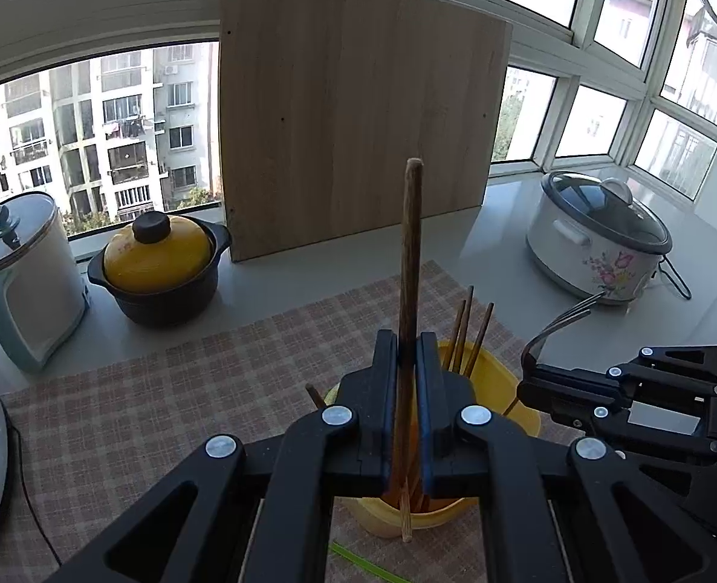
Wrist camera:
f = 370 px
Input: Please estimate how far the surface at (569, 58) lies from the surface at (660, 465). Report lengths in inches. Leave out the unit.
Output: 40.4
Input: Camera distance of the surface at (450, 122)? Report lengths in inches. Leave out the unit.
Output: 24.3
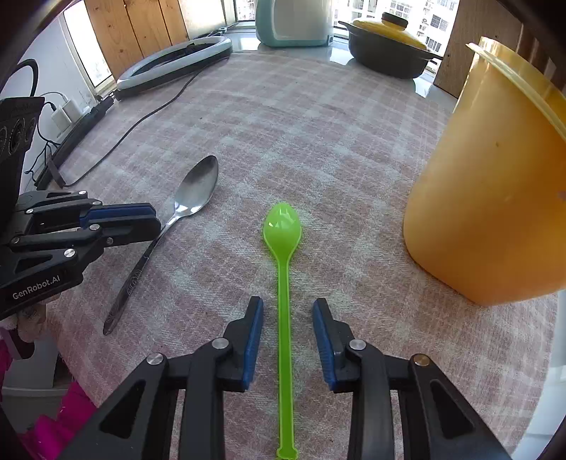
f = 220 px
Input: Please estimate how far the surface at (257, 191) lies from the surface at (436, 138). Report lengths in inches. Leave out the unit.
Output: 8.9
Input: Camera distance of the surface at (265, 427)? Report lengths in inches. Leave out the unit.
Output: 3.9
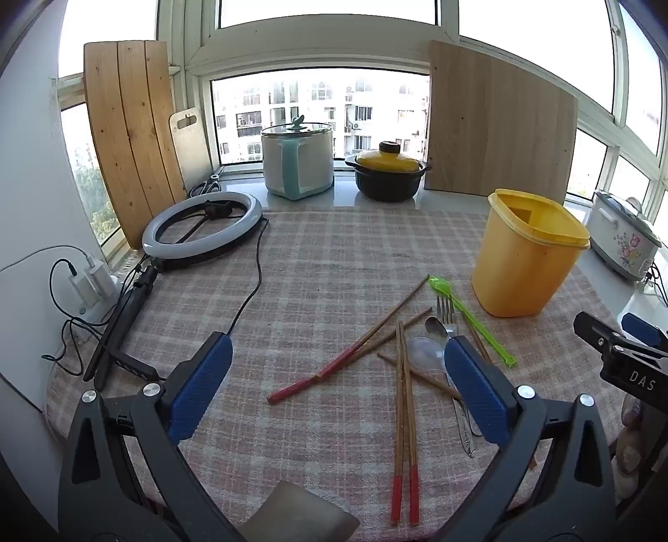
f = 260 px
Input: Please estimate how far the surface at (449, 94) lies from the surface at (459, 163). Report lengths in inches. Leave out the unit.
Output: 7.4
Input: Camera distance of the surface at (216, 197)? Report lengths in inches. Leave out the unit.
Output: 20.6
